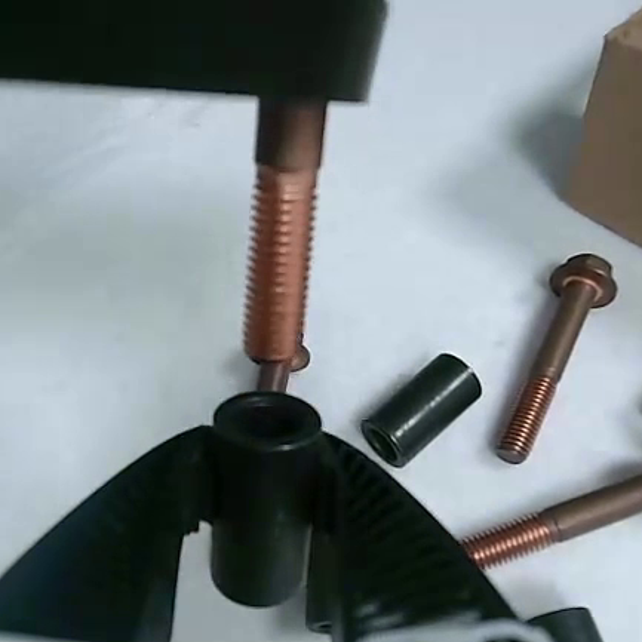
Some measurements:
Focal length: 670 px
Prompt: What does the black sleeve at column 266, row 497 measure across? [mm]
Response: It's about 19 millimeters across.

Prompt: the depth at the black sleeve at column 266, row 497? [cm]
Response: 11.3 centimeters from the camera.

